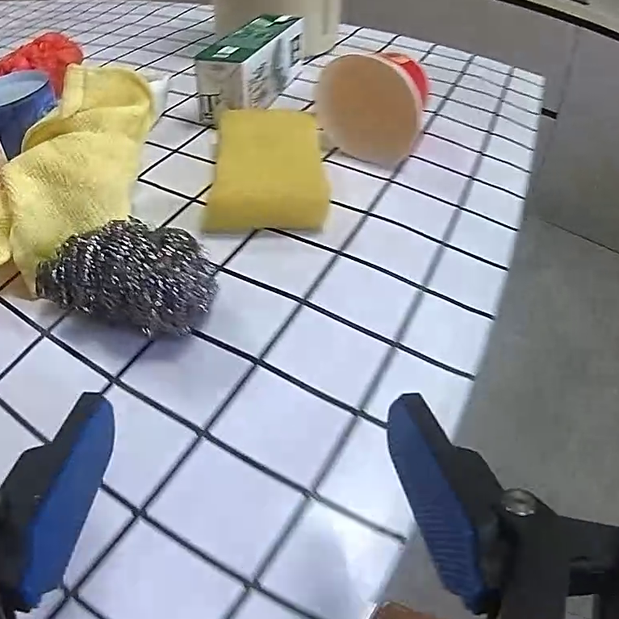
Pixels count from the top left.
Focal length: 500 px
Q: what move in the camera's directions, left/right, up/down and forward/back, gets the sponge located at (x=272, y=180) to where the red paper cup located at (x=370, y=100) is?
A: right 0.063 m, up 0.058 m, forward 0.032 m
Q: In terms of width, is the sponge smaller than 0.03 m?
A: no
